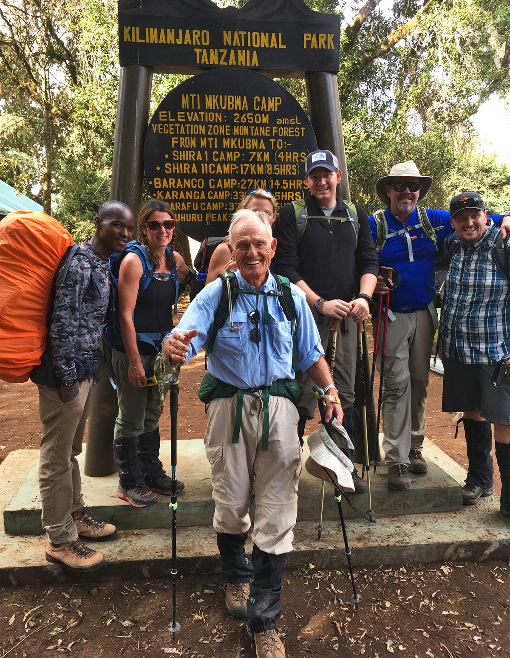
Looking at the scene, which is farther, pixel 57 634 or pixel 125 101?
pixel 125 101

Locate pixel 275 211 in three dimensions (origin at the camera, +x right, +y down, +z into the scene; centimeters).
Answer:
(15, -86, 376)

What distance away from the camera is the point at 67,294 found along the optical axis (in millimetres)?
2953

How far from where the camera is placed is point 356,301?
3.54 metres

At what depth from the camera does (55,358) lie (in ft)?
9.80

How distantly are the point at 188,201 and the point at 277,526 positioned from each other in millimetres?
2815

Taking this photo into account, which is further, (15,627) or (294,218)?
(294,218)

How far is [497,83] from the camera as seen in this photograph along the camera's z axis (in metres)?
19.6

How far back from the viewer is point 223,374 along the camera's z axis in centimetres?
279

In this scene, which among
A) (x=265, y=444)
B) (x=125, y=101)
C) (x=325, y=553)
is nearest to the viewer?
(x=265, y=444)

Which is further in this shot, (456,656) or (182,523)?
(182,523)

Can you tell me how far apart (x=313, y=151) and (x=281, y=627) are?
3.46m

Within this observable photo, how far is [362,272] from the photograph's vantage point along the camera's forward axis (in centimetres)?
380

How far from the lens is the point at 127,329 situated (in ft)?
11.4

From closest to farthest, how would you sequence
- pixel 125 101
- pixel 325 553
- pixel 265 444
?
pixel 265 444, pixel 325 553, pixel 125 101

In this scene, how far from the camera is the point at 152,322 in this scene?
369cm

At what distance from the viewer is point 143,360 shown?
368cm

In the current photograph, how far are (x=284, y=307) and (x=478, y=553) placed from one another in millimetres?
2454

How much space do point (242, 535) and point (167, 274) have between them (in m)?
1.86

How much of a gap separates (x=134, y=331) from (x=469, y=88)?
15464 mm

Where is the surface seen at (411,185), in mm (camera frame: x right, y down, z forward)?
(1243, -1140, 4062)

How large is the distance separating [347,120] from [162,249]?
1167 cm

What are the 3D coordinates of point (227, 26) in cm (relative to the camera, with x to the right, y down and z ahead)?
(-23, -255, 430)
